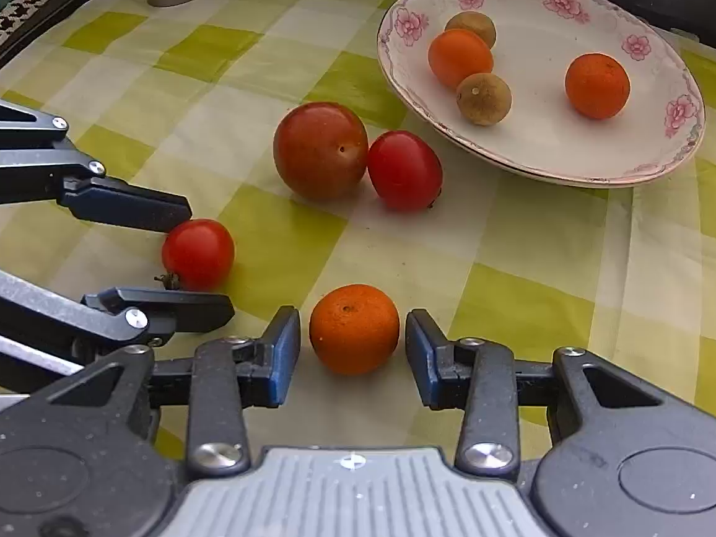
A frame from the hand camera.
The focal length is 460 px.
Question: What's the z-distance of the floral plate from the camera? (Unit: cm) Use a full sentence.
Answer: Seen from the camera, the floral plate lies at a depth of 18.2 cm.

Question: will need to grip the orange, how wide is it
(Unit: cm) Tell me briefly.
Answer: The orange is approximately 2.8 cm in width.

Question: Could you tell me how far apart the orange seen at column 354, row 328 and the floral plate seen at column 676, row 147 really are? (Unit: cm) Use a full sentence.
Answer: The Euclidean distance from the orange to the floral plate measures 17.6 cm.

Question: What depth does the camera see the orange at? (Unit: cm) Use a full sentence.
Answer: Along the camera's viewing axis, the orange is 13.4 cm out.

